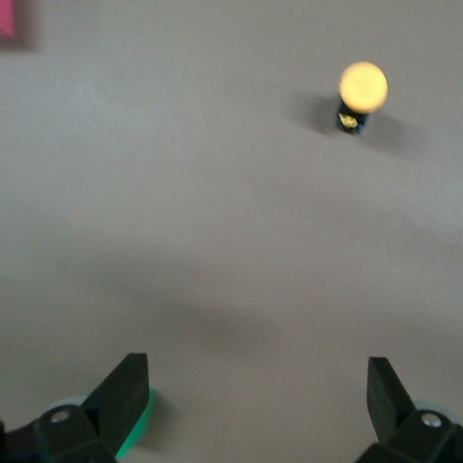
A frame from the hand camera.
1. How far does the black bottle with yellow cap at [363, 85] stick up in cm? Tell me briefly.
The black bottle with yellow cap at [363, 85] stands 7.4 centimeters high.
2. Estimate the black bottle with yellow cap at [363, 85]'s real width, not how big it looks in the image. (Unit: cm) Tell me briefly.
Measured across, the black bottle with yellow cap at [363, 85] comes to 3.6 centimeters.
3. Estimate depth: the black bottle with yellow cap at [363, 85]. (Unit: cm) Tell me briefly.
Measured from the camera, the black bottle with yellow cap at [363, 85] is 30.6 centimeters away.
